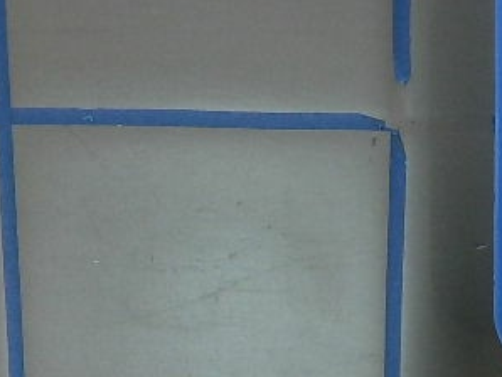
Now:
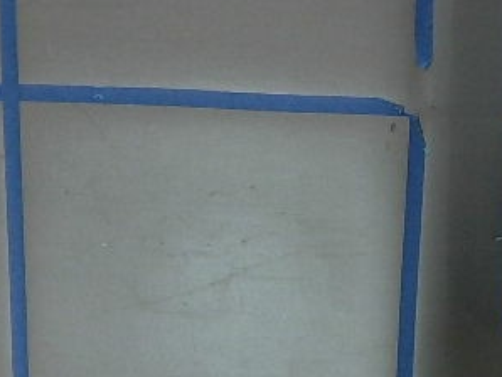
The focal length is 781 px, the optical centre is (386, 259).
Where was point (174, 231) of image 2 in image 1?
[164, 247]
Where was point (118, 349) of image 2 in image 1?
[112, 363]
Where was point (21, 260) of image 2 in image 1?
[16, 278]
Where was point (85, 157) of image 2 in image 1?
[76, 177]
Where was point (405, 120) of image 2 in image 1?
[386, 134]
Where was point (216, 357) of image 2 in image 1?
[208, 370]
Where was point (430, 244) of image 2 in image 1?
[414, 255]
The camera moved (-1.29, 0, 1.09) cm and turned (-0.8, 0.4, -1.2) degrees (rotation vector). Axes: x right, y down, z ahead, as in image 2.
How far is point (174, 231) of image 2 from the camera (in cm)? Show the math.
Match in image 1: (164, 247)
Lens distortion: small
Corrected for the turn = (164, 247) rotated by (0.8, -0.4, 1.2) degrees = (158, 231)
Shift in x = 158 - 174 = -16 px
Pixels from centre = 158 - 386 = -228 px
Depth = (focal length × move right - pixels from centre × move ahead) / shift = (781 × (-1.29) - (-228) × 1.09) / (-16) = (-1007.49 - (-248.52)) / (-16) = -758.97 / (-16) = 47.4 cm
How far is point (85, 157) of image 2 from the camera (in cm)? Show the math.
Match in image 1: (76, 177)
Lens distortion: small
Corrected for the turn = (76, 177) rotated by (0.8, -0.4, 1.2) degrees = (71, 159)
Shift in x = 71 - 85 = -14 px
Pixels from centre = 71 - 386 = -315 px
Depth = (focal length × move right - pixels from centre × move ahead) / shift = (781 × (-1.29) - (-315) × 1.09) / (-14) = (-1007.49 - (-343.35)) / (-14) = -664.14 / (-14) = 47.4 cm
